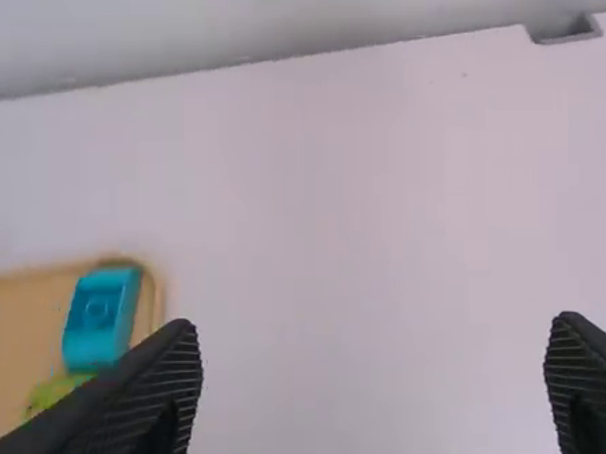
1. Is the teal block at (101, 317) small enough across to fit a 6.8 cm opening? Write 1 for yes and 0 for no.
1
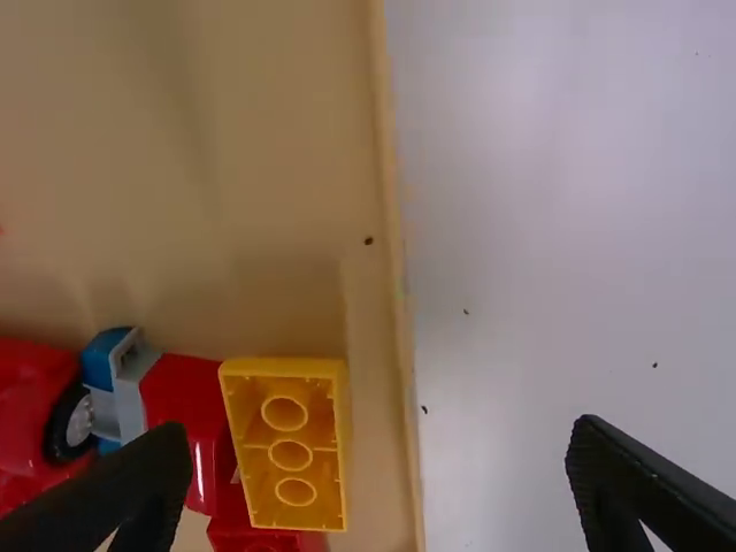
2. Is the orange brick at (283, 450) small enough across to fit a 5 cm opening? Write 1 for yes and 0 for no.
1
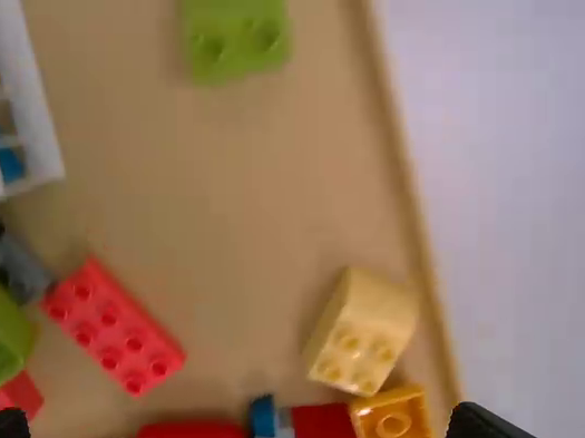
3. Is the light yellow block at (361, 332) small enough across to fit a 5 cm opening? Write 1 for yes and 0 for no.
1
